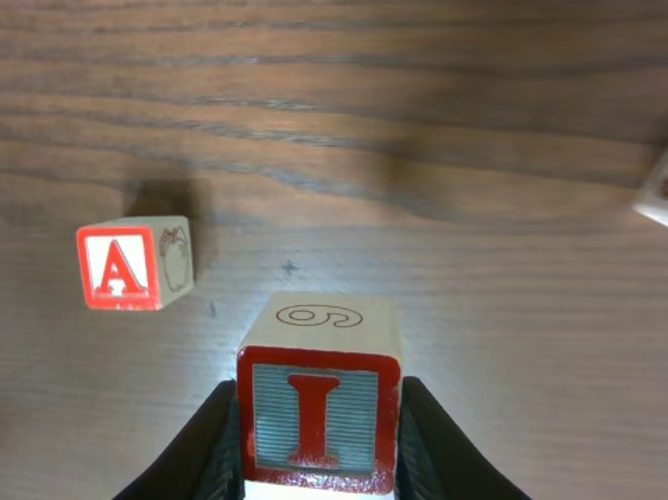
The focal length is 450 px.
### What's the length of the vector from the point at 3,265 to the point at 636,305, in centimeters?
The estimated distance from the point at 636,305 to the point at 3,265 is 26.0 cm.

### Distance of the point at 325,355 from the lens, in centimeters?
In this image, the depth of the point at 325,355 is roughly 7.9 cm.

### Depth reading at the point at 126,137, in centimeters?
The point at 126,137 appears at a camera distance of 17.8 cm.

### Could you work out the distance between the point at 87,333 and the point at 126,137, in centimeters?
From the point at 87,333 to the point at 126,137 it is 9.0 cm.

### I want to know how far the point at 356,60 is from the camera. (Unit: centimeters)
The distance between the lens and the point at 356,60 is 16.3 cm.

### Please report the distance between the lens and the point at 87,333. (Unit: centimeters)
The range from the camera to the point at 87,333 is 19.7 cm.

